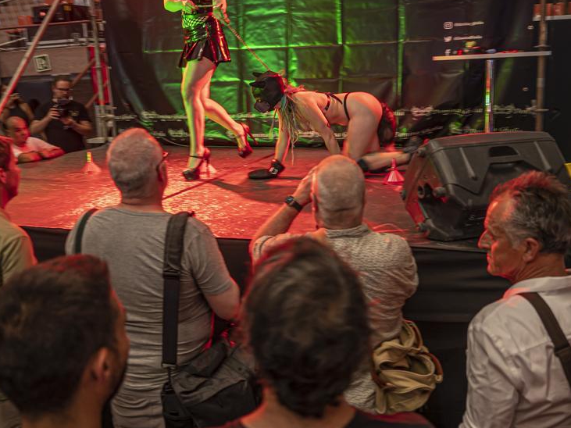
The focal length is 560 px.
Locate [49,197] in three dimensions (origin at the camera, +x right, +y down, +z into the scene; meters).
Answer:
(-1.71, -0.12, 4.06)

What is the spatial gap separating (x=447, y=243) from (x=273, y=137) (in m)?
3.80

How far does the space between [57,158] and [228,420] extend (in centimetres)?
474

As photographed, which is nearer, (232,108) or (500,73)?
(500,73)

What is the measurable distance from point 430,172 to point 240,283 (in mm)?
1147

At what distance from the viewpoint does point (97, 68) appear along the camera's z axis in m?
6.31

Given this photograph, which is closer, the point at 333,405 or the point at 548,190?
the point at 333,405

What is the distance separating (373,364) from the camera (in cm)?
192

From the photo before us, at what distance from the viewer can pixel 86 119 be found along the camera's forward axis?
6.30 m

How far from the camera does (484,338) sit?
1.46 meters

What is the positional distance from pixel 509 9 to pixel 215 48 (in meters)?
2.70

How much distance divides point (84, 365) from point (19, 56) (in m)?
9.33

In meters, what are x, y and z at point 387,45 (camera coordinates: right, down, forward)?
(1.03, -1.69, 5.54)

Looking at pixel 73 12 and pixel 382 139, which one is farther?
pixel 73 12

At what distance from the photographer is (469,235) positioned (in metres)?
2.70

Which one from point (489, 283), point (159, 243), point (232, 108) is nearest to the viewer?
point (159, 243)

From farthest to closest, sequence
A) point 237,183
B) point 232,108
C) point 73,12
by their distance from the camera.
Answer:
point 73,12, point 232,108, point 237,183

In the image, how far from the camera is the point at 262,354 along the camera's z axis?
0.93 meters

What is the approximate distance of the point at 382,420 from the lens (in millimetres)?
979

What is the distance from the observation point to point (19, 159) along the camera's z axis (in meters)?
5.53

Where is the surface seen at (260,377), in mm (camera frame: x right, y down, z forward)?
(-42, 278, 967)

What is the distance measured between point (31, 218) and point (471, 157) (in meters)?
2.60

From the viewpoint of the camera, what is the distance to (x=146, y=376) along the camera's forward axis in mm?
1947
